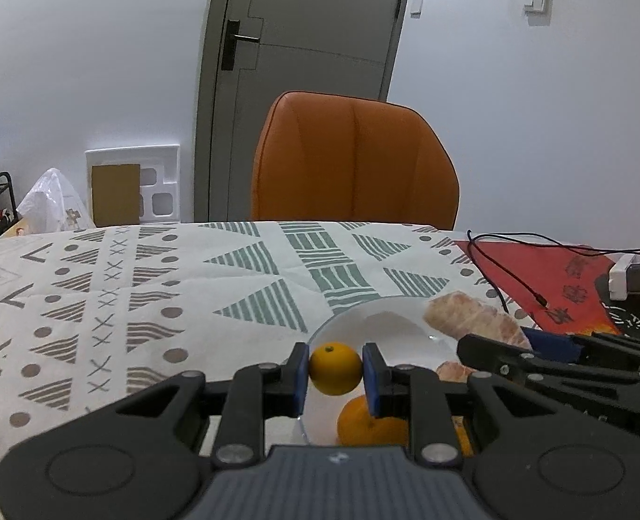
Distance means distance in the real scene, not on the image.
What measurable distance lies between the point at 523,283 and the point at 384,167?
1.407 ft

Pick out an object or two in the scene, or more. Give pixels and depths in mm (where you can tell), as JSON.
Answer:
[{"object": "orange chair", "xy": [354, 161], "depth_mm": 714}, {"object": "patterned cloth", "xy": [153, 293], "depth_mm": 289}, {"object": "white plate", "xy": [389, 321], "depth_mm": 267}, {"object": "tangerine", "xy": [370, 422]}, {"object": "small orange kumquat", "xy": [335, 368], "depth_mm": 130}, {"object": "peeled segment", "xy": [452, 370]}]

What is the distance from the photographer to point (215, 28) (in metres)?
1.196

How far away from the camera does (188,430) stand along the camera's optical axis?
0.073 meters

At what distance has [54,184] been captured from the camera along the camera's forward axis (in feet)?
3.747

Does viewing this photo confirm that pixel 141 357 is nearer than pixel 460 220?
Yes

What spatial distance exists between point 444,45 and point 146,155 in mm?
1336

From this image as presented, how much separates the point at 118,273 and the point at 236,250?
5.21 inches

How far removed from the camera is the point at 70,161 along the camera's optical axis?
1.265m

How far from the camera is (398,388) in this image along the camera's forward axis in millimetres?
100

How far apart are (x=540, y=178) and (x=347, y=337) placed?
2.892 feet

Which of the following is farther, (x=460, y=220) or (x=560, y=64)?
(x=460, y=220)

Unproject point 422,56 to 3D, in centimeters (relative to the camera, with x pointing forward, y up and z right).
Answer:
(127.7, 88.3, 42.8)

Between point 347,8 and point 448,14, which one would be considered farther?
point 347,8

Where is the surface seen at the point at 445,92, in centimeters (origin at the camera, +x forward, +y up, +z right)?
(117.4, 65.0, 47.3)

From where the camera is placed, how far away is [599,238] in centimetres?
65.4

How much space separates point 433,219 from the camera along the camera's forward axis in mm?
750

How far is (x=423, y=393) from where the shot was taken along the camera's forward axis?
3.33 inches
